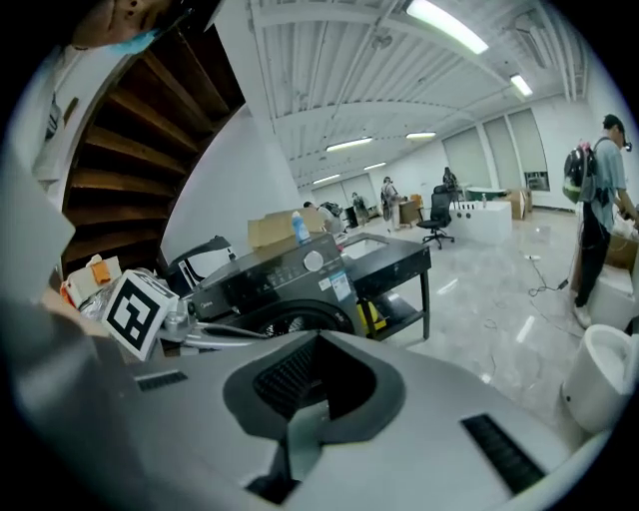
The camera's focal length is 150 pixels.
Which has the larger distance to the camera, pixel (429, 174) or pixel (351, 119)? Tell me briefly.
Answer: pixel (429, 174)
Which has the larger distance to the camera, pixel (197, 153) or pixel (441, 206)? Tell me briefly.
Answer: pixel (441, 206)
Which has the larger distance to the camera, pixel (430, 295) or pixel (385, 238)? Tell me briefly.
Answer: pixel (430, 295)
What's the distance to pixel (195, 187) from the camera position? Tell me briefly.
Answer: Looks like 1.25 m.
Could you tell me how far apart pixel (430, 295) and pixel (197, 153) really are? Tell me briefly.
Answer: Straight line: 3.03 m.
